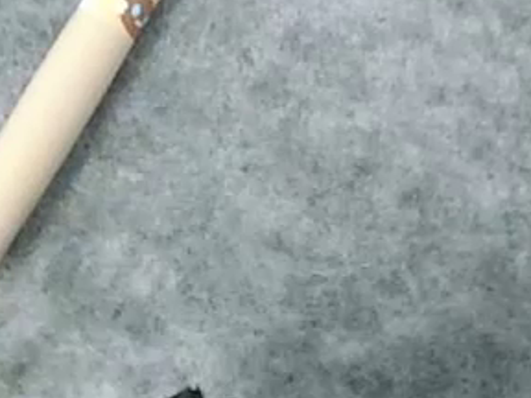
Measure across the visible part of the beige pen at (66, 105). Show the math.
Real size ≈ 1.2 cm
Opposite edges: (30, 82), (89, 119)
Size in pixels = sqrt((89 - 30)^2 + (119 - 82)^2) = 70 px
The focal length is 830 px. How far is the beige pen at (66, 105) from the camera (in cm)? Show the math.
Distance from the camera = focal length * real size / size in pixels = 830 * 1.2 / 70 = 14.2 cm
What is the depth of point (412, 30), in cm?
15.3
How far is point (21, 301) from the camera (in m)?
0.158
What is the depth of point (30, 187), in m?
0.153
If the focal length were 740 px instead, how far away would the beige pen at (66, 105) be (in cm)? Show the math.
Distance from the camera = focal length * real size / size in pixels = 740 * 1.2 / 70 = 12.7 cm
